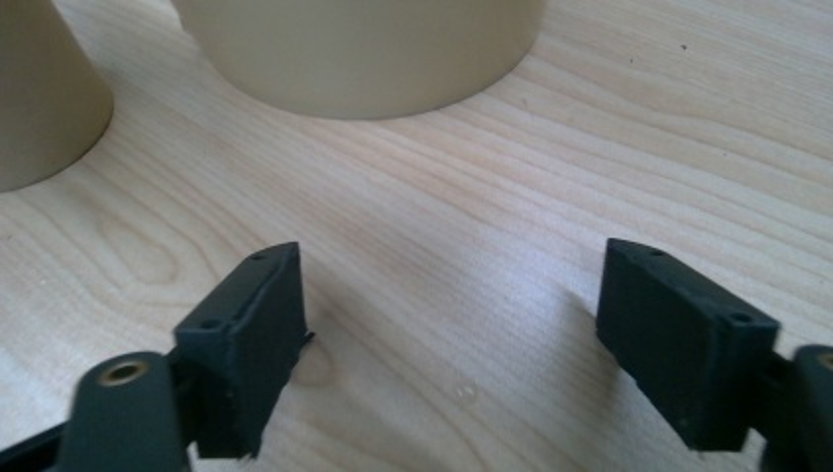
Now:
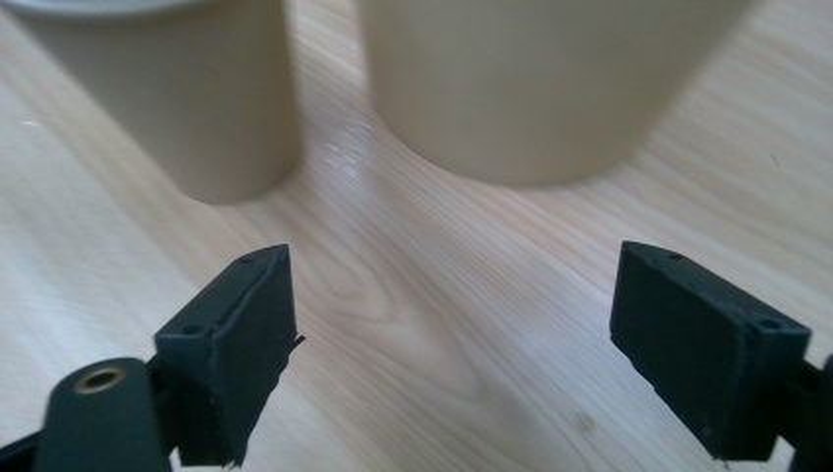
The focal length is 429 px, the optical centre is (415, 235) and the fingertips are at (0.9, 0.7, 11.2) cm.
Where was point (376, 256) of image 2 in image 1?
[198, 225]
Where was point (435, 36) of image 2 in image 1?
out of view
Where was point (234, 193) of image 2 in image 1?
[20, 176]
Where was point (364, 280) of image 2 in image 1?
[181, 257]
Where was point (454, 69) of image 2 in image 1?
out of view
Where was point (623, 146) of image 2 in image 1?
[505, 56]
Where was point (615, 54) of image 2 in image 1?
out of view
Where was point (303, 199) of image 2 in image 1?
[108, 171]
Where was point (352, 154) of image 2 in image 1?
[171, 108]
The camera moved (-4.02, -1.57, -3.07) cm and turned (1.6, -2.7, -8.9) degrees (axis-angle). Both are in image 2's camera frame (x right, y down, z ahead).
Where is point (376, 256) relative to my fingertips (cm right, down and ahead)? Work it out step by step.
In image 1: (198, 225)
Lens distortion: small
Corrected for the turn = (198, 225) rotated by (-1.6, 2.7, 8.9) degrees = (226, 206)
Shift in x = 226 − 376 = -150 px
Pixels from centre = 226 − 415 = -189 px
Depth = (focal length × move right − pixels from centre × move ahead) ÷ shift = (429 × (-4.02) − (-189) × (-3.07)) ÷ (-150) = (-1724.58 − 580.23) ÷ (-150) = -2304.81 ÷ (-150) = 15.4 cm
Right of the camera = (x − centre x) × depth ÷ focal length = (376 − 415) × 15.4 ÷ 429 = -1.4 cm
Down from the camera = (y − centre y) × depth ÷ focal length = (256 − 235) × 15.4 ÷ 429 = 0.8 cm
From the fingertips = (right, down, depth) − fingertips = (-1.4, 0.8, 15.4) − (0.9, 0.7, 11.2) = (-2.3, 0.1, 4.2) cm
Between the fingers? no
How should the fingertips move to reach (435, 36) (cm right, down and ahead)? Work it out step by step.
In image 1: out of view, so can't triangulate
Depth by eye ≈ 12.9 cm
Right of the camera = (x − centre x) × depth ÷ focal length = (435 − 415) × 12.9 ÷ 429 = 0.6 cm
Down from the camera = (y − centre y) × depth ÷ focal length = (36 − 235) × 12.9 ÷ 429 = -6.0 cm
From the fingertips = (right, down, depth) − fingertips = (0.6, -6.0, 12.9) − (0.9, 0.7, 11.2) = (-0.3, -6.7, 1.7) cm
Between the fingers? no
